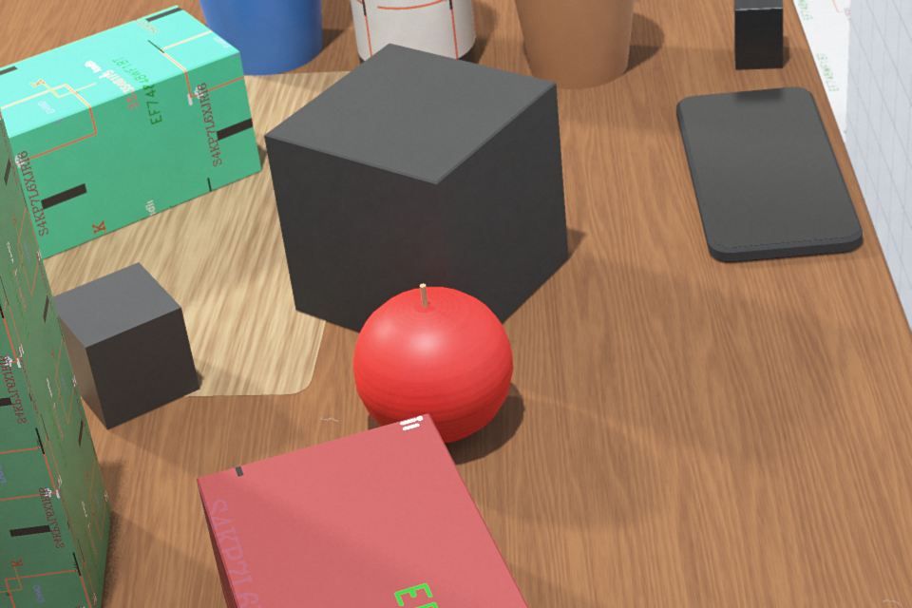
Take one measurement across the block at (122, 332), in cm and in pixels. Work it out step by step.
True span ≈ 6.3 cm
Endpoints: (100, 277), (153, 408)
Span in the image = sqrt((153 - 100)^2 + (408 - 277)^2) = 141 px
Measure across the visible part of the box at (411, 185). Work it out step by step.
True span ≈ 13.2 cm
Endpoints: (275, 195), (561, 175)
Span in the image = sqrt((561 - 275)^2 + (195 - 175)^2) = 287 px
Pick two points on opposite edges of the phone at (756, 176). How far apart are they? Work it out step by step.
True span ≈ 7.5 cm
Endpoints: (694, 191), (835, 158)
Span in the image = sqrt((835 - 694)^2 + (191 - 158)^2) = 145 px
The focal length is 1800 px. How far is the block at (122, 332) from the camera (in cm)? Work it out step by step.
Depth = focal length * true span / span in the image = 1800 * 6.3 / 141 = 80.4 cm
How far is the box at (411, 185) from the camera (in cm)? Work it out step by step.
Depth = focal length * true span / span in the image = 1800 * 13.2 / 287 = 82.8 cm
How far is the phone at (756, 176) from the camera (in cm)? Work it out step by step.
Depth = focal length * true span / span in the image = 1800 * 7.5 / 145 = 93.1 cm
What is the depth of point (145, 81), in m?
0.897
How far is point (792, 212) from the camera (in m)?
0.863
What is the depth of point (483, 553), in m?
0.614
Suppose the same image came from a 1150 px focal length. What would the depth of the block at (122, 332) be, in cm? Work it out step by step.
Depth = focal length * true span / span in the image = 1150 * 6.3 / 141 = 51.4 cm
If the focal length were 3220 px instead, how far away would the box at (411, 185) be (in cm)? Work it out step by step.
Depth = focal length * true span / span in the image = 3220 * 13.2 / 287 = 148.1 cm
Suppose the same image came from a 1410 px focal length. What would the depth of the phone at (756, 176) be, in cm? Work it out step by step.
Depth = focal length * true span / span in the image = 1410 * 7.5 / 145 = 72.9 cm
